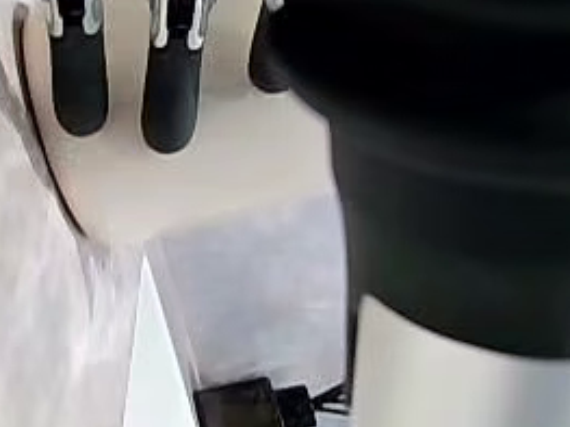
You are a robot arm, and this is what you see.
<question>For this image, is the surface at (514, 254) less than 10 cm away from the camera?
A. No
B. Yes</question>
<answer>B.</answer>
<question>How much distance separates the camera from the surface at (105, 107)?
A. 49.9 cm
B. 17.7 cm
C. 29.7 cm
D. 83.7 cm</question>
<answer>B.</answer>
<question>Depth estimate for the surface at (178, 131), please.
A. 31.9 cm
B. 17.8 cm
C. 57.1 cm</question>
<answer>B.</answer>
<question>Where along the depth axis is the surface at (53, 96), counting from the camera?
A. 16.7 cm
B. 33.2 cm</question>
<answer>A.</answer>
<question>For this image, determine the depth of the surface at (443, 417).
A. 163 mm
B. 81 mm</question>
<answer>B.</answer>
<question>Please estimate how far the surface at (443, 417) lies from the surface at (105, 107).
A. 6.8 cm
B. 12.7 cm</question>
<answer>B.</answer>
